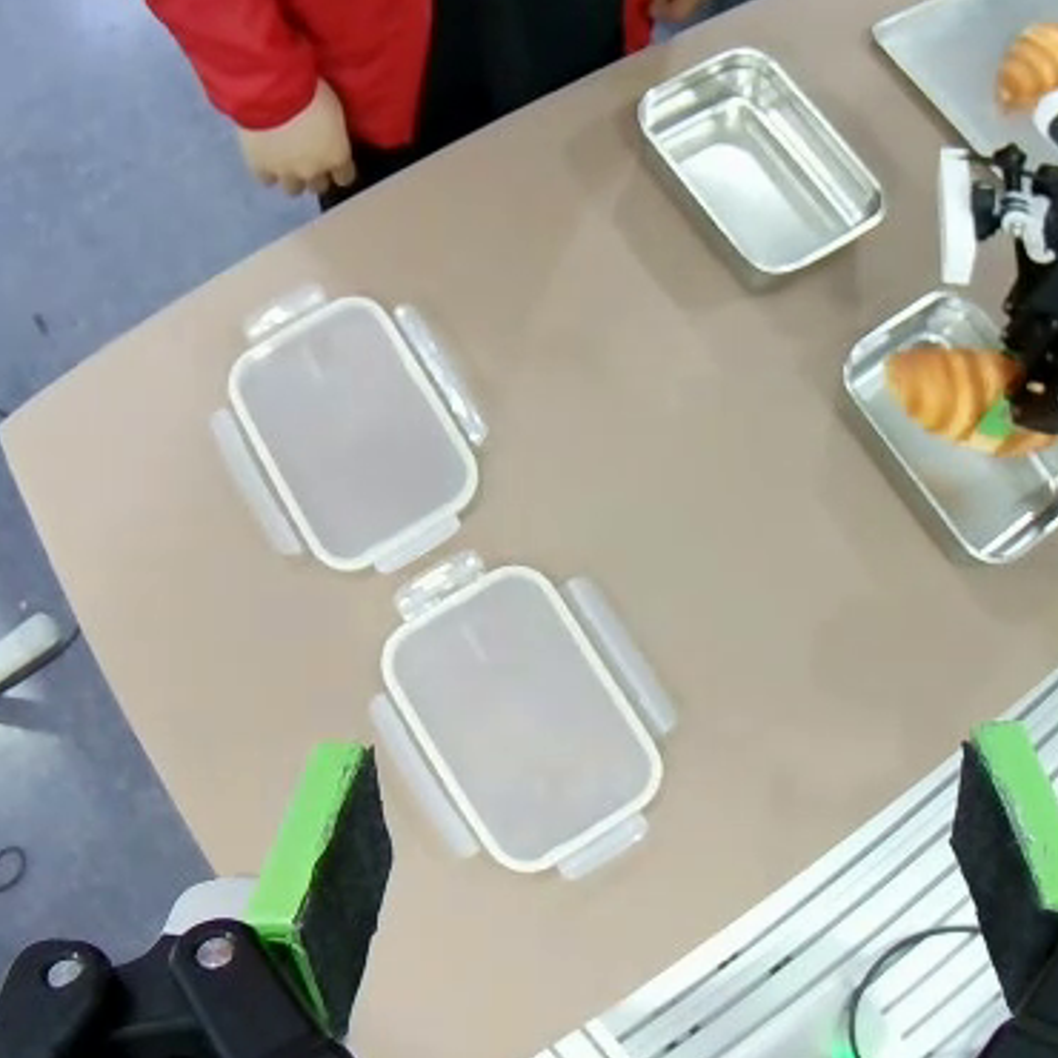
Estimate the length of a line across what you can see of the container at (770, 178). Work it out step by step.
Real span ≈ 18.1 cm
Opposite edges: (693, 70), (827, 255)
Apparent span = √((827 − 693)² + (255 − 70)²) = 228 px
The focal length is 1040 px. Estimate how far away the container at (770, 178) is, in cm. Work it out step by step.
Distance = focal length × real span ÷ apparent span = 1040 × 18.1 ÷ 228 = 82.6 cm
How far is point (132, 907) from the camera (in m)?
1.349
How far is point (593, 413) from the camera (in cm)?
73.3
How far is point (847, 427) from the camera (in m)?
0.750
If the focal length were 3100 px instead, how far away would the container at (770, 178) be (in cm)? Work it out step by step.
Distance = focal length × real span ÷ apparent span = 3100 × 18.1 ÷ 228 = 246.1 cm
